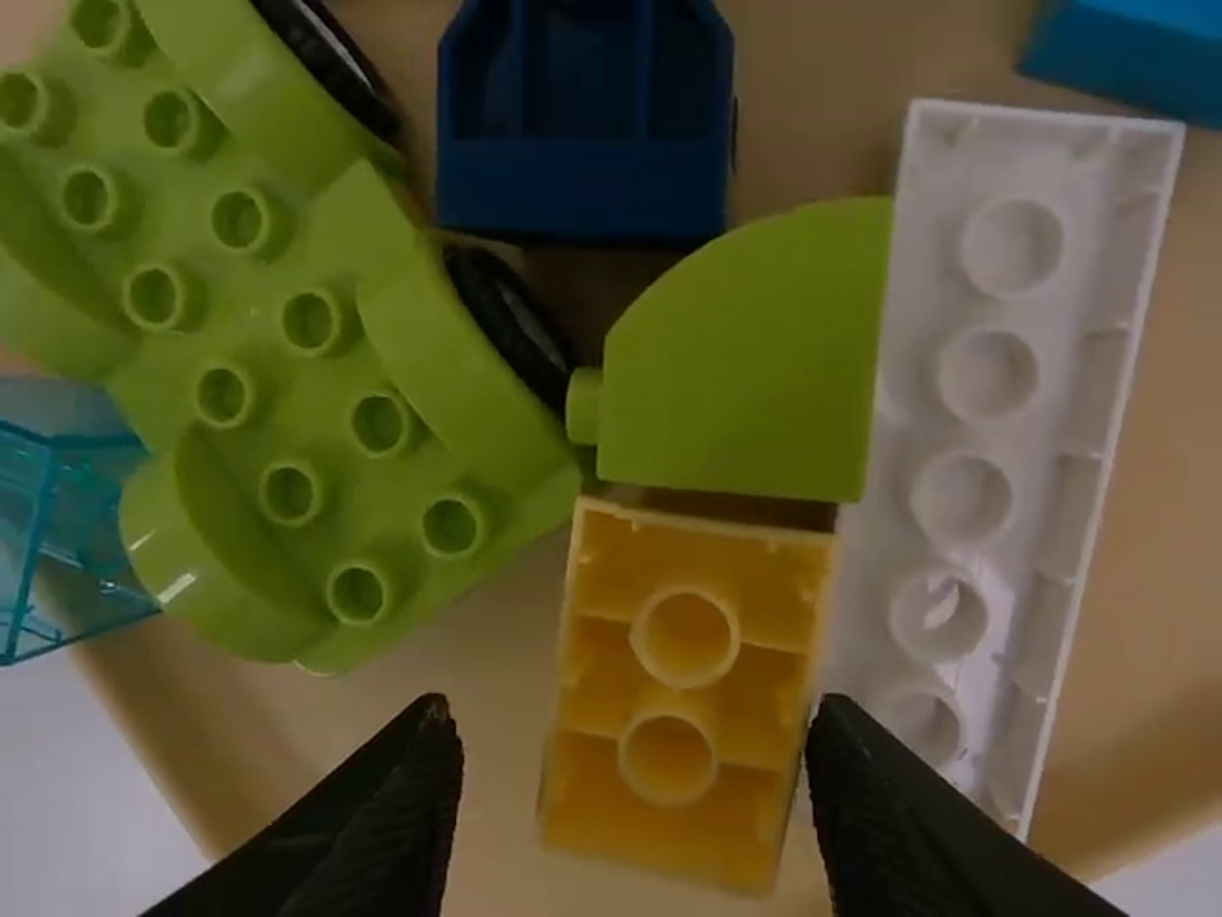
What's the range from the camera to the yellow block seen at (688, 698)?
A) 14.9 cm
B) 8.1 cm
B
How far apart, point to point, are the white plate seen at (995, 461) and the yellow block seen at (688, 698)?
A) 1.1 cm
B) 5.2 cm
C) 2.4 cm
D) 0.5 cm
B
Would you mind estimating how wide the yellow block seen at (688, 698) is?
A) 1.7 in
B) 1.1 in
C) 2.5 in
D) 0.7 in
B
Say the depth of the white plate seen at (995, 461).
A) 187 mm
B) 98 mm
B
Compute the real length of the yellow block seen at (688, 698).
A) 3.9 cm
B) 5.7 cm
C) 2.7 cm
A
